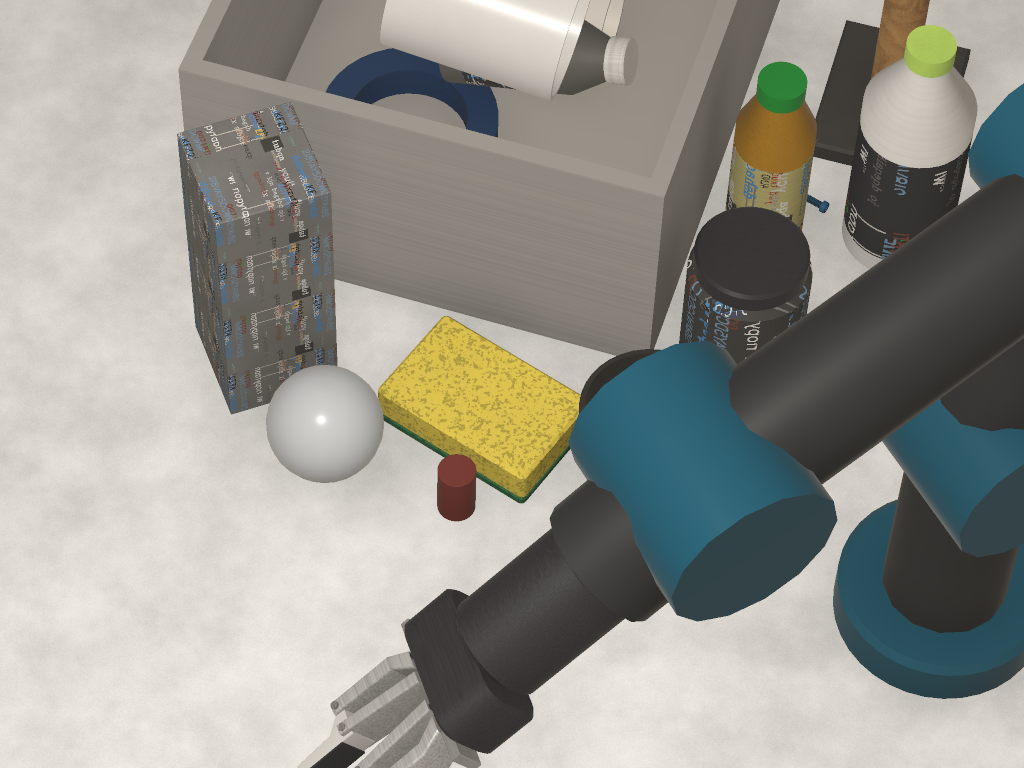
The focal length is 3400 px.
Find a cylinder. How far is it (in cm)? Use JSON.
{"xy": [456, 487], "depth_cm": 201.0}
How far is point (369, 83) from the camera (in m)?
2.20
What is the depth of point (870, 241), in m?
2.13
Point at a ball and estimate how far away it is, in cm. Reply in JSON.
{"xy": [324, 423], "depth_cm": 200.2}
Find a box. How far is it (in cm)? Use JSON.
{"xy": [258, 251], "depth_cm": 195.7}
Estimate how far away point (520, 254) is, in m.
2.06
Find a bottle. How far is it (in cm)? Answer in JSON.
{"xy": [774, 145], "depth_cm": 207.1}
